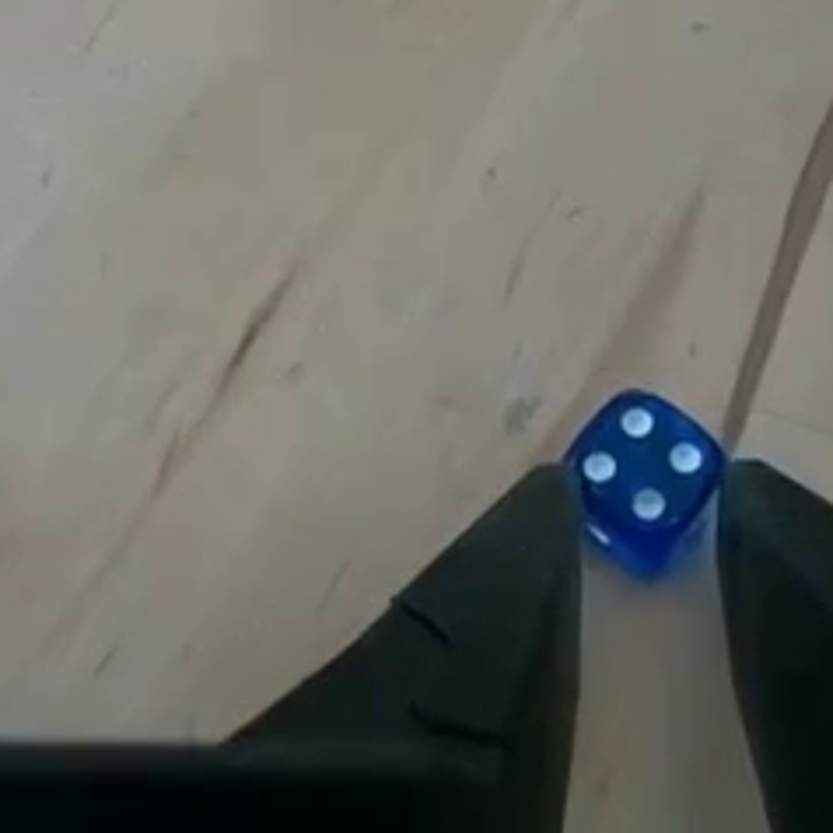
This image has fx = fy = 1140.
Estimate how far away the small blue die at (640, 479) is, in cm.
11.8
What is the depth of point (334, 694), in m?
0.062
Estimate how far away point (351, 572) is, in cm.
12.0
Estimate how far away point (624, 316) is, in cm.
13.2
